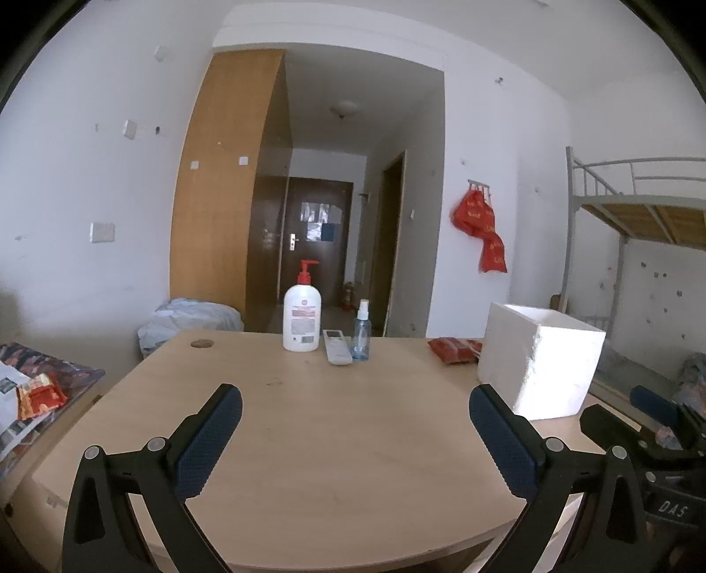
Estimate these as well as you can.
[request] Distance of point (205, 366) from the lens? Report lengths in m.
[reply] It's 0.455 m away.
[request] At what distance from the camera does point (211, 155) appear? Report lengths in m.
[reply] Roughly 1.442 m.
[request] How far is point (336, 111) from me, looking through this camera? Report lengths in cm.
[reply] 246.3 cm, roughly.
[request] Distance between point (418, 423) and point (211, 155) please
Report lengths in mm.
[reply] approx 1932 mm
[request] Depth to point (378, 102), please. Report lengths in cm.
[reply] It's roughly 221.1 cm from the lens.
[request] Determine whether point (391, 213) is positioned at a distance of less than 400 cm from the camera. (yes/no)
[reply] Yes
